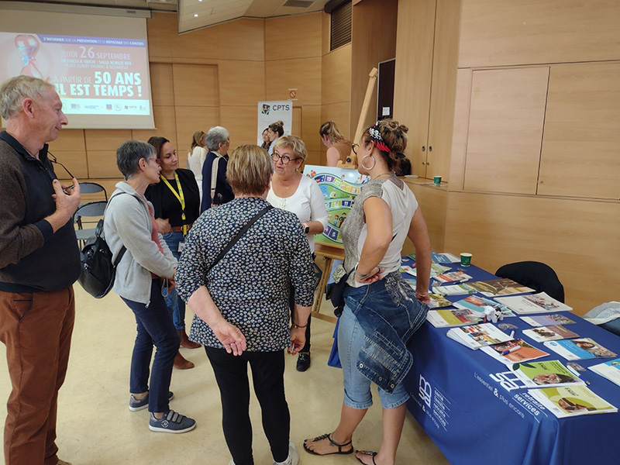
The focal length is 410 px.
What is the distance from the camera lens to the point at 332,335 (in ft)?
11.6

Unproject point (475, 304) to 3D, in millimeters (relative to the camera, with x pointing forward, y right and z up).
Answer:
(2111, 861, -377)

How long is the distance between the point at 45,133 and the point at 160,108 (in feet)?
24.8

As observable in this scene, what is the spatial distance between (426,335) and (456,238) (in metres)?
2.21

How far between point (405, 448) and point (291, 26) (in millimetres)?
8076

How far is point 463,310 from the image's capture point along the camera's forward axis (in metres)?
2.05

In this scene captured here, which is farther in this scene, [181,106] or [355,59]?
[181,106]

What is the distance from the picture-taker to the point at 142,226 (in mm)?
2092

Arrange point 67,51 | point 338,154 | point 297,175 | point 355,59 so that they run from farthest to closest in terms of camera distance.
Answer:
point 67,51 → point 355,59 → point 338,154 → point 297,175

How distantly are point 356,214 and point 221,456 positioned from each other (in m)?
1.47

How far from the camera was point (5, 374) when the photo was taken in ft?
9.43

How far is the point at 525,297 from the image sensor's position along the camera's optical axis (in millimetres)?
2223

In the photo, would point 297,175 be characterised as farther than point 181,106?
No

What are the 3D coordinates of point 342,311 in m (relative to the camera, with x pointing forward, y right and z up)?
(2.02, 0.16, -0.39)

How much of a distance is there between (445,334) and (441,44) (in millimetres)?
3476

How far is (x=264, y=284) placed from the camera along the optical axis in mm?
1574

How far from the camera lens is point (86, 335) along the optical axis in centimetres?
347

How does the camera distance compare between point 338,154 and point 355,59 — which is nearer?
point 338,154

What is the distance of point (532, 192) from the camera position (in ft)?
11.9

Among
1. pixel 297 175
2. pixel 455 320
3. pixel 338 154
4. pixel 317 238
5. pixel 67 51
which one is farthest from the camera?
pixel 67 51

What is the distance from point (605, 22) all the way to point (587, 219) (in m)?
1.56

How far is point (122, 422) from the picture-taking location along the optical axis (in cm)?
242

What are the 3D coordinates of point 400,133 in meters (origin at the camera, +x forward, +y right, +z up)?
(1.85, 0.41, 0.45)
